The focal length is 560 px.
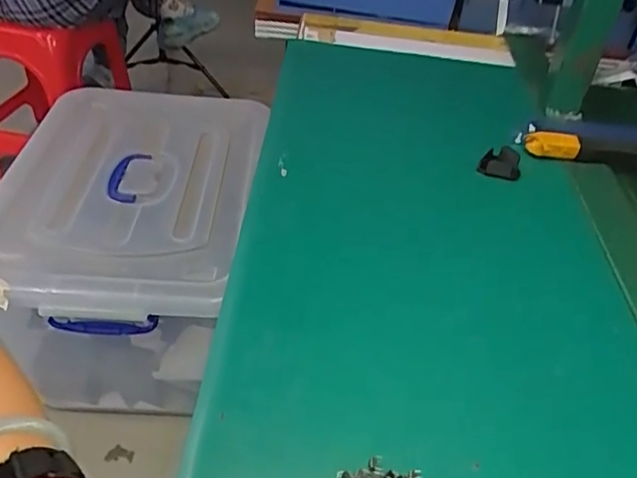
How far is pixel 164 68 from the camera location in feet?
7.652

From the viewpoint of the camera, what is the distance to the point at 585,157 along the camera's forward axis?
56.5cm

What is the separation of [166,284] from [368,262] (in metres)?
0.343

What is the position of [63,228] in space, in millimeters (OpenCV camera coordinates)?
(-459, -19, 1003)

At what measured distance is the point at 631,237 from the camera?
0.476m

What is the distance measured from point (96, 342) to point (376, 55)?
2.529 feet

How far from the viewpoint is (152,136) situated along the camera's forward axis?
1211mm

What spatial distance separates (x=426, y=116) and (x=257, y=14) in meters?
0.301

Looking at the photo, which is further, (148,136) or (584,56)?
(148,136)

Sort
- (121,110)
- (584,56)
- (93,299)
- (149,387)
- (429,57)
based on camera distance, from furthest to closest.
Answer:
(121,110)
(149,387)
(93,299)
(429,57)
(584,56)

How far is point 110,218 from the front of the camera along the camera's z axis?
1007 mm

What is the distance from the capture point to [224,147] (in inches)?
47.06

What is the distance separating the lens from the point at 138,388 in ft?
3.639

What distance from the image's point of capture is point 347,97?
0.852m

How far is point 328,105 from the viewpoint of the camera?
919 mm

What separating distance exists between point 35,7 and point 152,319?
93.2 cm

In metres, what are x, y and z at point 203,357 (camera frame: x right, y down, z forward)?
(-0.213, 0.218, 1.028)

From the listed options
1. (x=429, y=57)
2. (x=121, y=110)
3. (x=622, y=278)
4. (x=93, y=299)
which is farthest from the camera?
(x=121, y=110)

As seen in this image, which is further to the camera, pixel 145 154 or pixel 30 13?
pixel 30 13

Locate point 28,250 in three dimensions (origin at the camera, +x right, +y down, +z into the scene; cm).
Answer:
(-48.2, 1.8, 92.8)

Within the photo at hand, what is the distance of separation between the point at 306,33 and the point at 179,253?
0.406 metres

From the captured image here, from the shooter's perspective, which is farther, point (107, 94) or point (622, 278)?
point (107, 94)

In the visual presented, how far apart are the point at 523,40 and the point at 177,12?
1371mm
